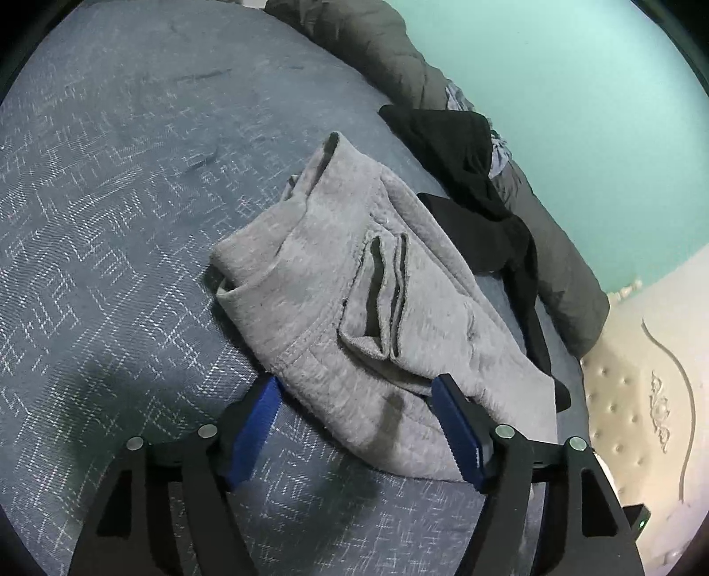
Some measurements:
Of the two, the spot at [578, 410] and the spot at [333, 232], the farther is the spot at [578, 410].
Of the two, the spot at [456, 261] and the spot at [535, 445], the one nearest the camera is the spot at [535, 445].
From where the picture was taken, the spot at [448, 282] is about 7.2 inches away.
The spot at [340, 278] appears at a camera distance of 5.3 inches.
